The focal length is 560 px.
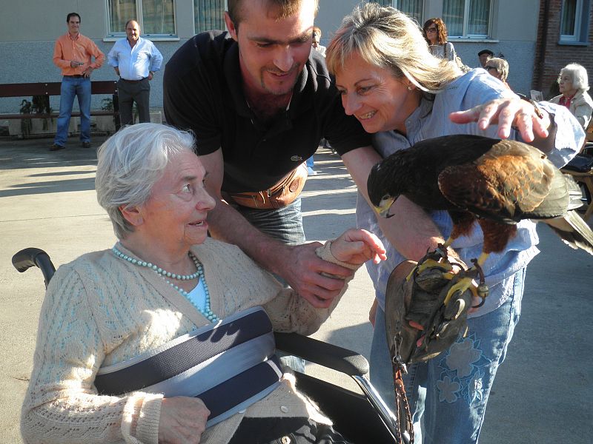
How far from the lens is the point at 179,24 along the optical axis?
551 inches

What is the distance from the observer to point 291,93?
8.09 feet

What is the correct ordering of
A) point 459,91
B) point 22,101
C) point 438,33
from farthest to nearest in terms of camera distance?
point 22,101 → point 438,33 → point 459,91

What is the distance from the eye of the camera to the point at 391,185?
1846 mm

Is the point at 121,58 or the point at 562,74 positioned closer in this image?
the point at 562,74

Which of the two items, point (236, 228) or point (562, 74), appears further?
point (562, 74)

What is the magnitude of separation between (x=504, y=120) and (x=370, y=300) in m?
3.19

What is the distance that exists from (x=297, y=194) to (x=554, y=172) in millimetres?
1586

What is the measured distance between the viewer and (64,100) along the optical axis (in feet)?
37.1

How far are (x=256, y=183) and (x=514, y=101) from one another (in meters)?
1.45

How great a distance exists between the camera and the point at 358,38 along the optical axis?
1.89 meters

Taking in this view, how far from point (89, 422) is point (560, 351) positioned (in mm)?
3175

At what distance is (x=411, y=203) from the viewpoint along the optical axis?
202cm

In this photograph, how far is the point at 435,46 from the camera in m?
2.74

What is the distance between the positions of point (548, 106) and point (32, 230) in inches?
221

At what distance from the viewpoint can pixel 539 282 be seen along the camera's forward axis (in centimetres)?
489

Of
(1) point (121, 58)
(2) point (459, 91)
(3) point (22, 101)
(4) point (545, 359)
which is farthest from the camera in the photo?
(3) point (22, 101)

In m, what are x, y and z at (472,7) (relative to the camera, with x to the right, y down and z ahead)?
(4.87, -5.93, 15.57)

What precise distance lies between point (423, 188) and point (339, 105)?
861 mm

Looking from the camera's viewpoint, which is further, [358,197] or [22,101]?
[22,101]

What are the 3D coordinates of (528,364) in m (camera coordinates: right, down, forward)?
(1.50, 0.92, 3.64)

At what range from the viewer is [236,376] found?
1913 mm

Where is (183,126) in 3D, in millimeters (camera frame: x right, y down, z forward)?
(-493, -419, 2455)
